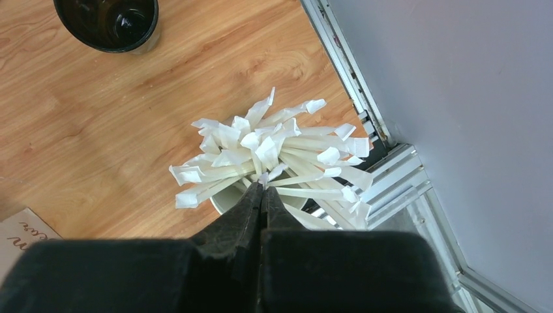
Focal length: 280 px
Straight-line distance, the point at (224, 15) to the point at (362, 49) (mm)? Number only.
219
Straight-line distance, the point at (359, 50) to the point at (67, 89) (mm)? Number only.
420
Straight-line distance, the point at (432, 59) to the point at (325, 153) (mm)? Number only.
222
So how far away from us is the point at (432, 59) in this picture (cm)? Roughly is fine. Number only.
33
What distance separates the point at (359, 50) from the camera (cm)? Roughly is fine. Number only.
45
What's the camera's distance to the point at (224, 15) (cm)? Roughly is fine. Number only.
38
